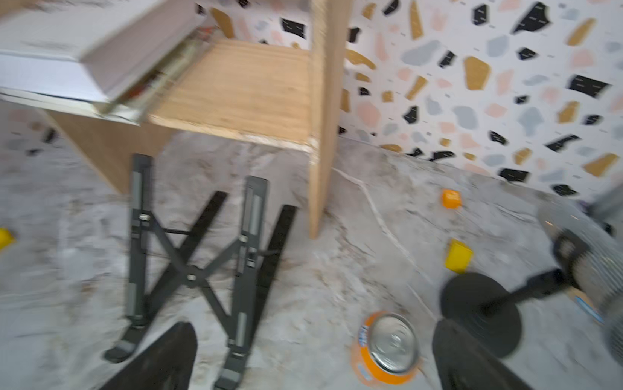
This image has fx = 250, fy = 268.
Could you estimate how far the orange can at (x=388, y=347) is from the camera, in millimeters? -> 263
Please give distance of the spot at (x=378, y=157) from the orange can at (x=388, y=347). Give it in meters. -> 0.389
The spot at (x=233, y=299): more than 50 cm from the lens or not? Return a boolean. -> false
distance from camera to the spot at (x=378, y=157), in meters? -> 0.572
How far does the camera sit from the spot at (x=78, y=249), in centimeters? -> 44.6
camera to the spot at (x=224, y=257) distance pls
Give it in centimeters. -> 33.8
